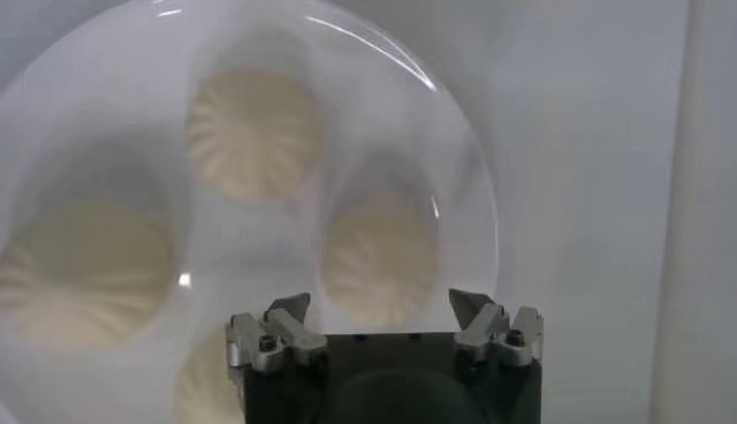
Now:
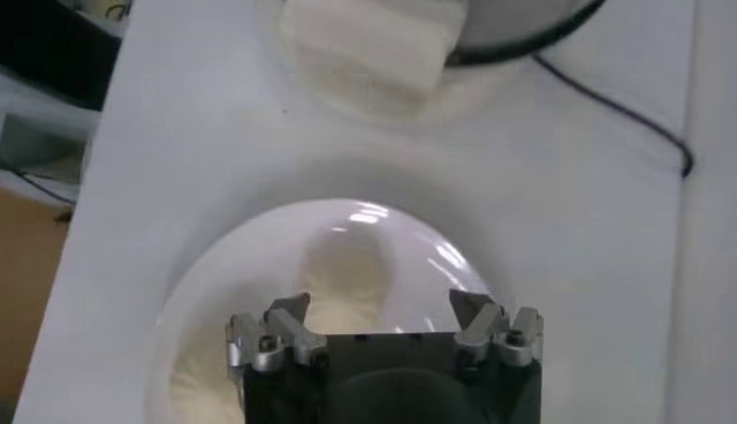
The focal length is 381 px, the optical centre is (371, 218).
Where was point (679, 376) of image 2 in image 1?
[687, 199]
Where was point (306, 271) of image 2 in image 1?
[200, 108]
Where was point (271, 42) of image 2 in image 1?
out of view
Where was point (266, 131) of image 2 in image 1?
out of view
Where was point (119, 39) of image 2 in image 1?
out of view
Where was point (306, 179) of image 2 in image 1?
out of view
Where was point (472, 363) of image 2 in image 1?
on the gripper
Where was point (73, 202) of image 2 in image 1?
out of view
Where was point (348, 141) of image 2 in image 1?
out of view
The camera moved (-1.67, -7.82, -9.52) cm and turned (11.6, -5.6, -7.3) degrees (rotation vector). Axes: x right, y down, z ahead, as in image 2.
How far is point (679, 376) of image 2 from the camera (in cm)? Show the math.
Match in image 1: (687, 199)
Lens distortion: small
Corrected for the turn = (687, 199) rotated by (-11.6, 5.6, 7.3) degrees = (759, 326)
Parallax in x = 759 - 679 = 80 px
Pixels from centre = 759 - 371 = 388 px
Depth = (focal length · move right - pixels from centre · move ahead) / parallax = (381 · (-1.67) - 388 · (-9.52)) / 80 = (-636.27 - (-3693.76)) / 80 = 3057.49 / 80 = 38.2 cm
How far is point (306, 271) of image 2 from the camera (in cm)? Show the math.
Match in image 1: (200, 108)
Lens distortion: small
Corrected for the turn = (200, 108) rotated by (-11.6, 5.6, 7.3) degrees = (258, 173)
Parallax in y = 173 - 271 = -98 px
Pixels from centre = 173 - 218 = -45 px
Depth = (focal length · move down - pixels from centre · move ahead) / parallax = (381 · (-7.82) - (-45) · (-9.52)) / (-98) = (-2979.42 - 428.4) / (-98) = -3407.82 / (-98) = 34.8 cm
